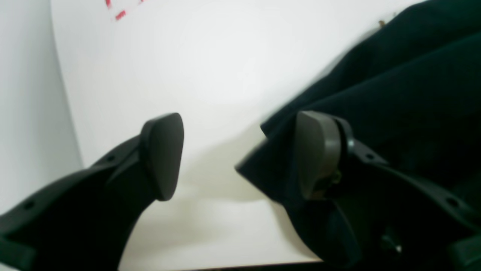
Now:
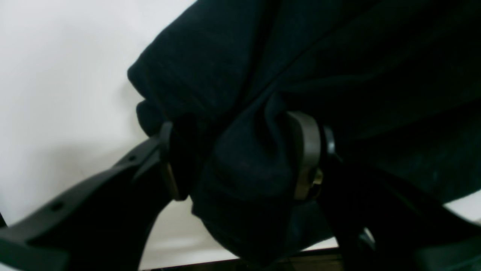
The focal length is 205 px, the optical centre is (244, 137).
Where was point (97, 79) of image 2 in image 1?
[203, 126]
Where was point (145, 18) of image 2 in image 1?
[243, 93]
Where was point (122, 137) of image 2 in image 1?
[212, 165]
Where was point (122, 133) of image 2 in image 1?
[213, 162]
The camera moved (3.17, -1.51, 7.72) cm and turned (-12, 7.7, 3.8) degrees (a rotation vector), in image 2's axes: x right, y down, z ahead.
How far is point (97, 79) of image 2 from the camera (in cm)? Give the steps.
Same point in image 1: (203, 126)
Lens distortion: small
With the camera's turn undone = (203, 126) rotated by (12, -7.7, -3.8) degrees = (169, 84)
Disparity in x = 169 − 97 = 72 px
Pixels from centre = 169 − 244 = -75 px
Depth = (focal length × move right − pixels from centre × move ahead) / disparity = (205 × 3.17 − (-75) × 7.72) / 72 = (649.85 − (-579)) / 72 = 1228.85 / 72 = 17.1 cm
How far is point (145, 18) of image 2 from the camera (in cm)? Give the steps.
Same point in image 1: (243, 93)
Lens distortion: small
With the camera's turn undone = (243, 93) rotated by (12, -7.7, -3.8) degrees = (209, 46)
Disparity in x = 209 − 145 = 64 px
Pixels from centre = 209 − 244 = -35 px
Depth = (focal length × move right − pixels from centre × move ahead) / disparity = (205 × 3.17 − (-35) × 7.72) / 64 = (649.85 − (-270.2)) / 64 = 920.05 / 64 = 14.4 cm
